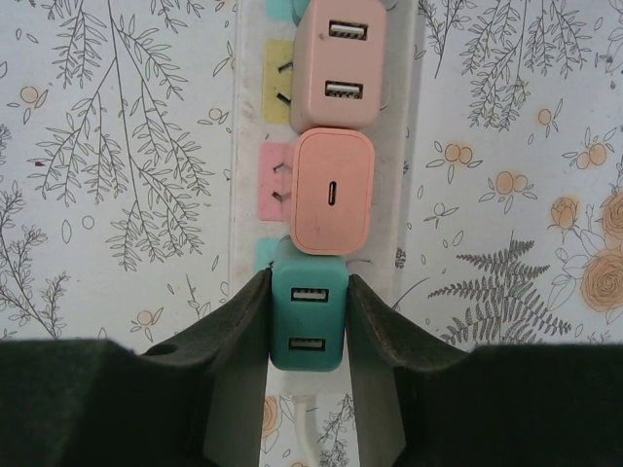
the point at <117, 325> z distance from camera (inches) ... 7.7
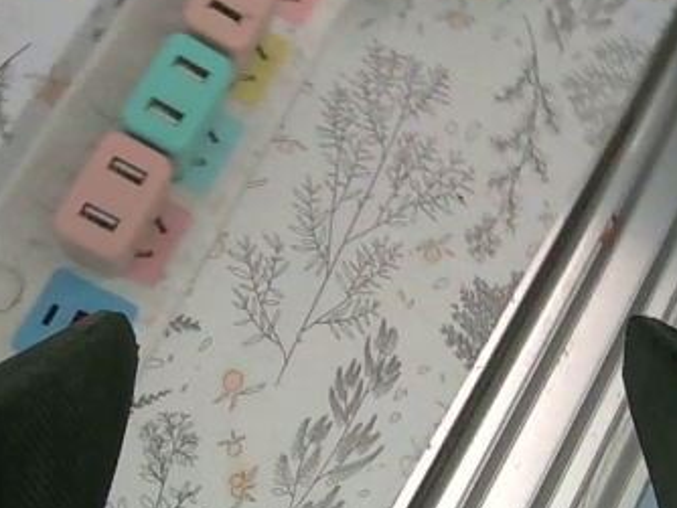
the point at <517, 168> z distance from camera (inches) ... 15.2
